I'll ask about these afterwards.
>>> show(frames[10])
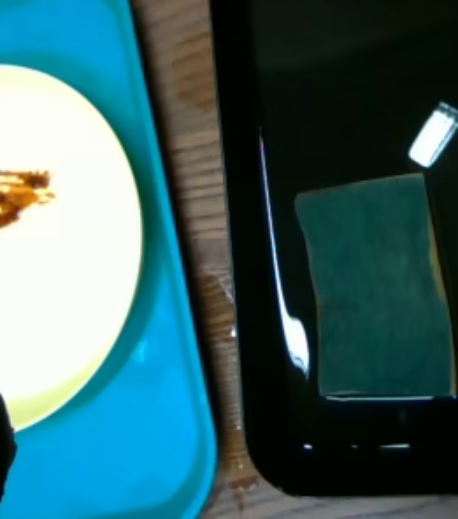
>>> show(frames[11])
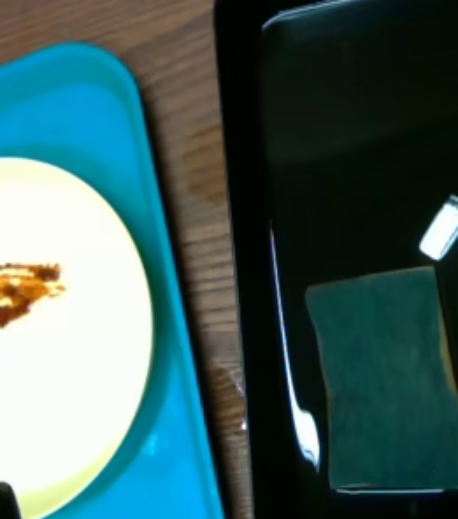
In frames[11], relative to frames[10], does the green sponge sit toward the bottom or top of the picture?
bottom

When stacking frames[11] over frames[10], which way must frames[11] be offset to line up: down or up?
up

